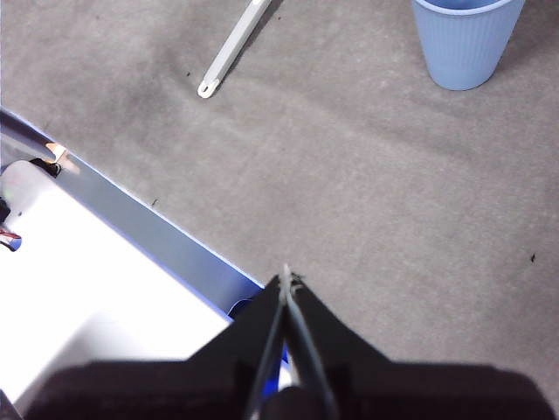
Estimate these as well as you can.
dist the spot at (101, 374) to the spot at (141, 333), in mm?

Approximately 360 mm.

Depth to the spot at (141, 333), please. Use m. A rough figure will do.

About 0.38 m from the camera.

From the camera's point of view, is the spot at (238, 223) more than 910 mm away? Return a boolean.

False

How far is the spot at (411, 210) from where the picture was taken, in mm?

Somewhere near 328 mm.

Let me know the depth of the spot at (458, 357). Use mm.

Around 285 mm.

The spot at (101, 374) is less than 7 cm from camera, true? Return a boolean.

True

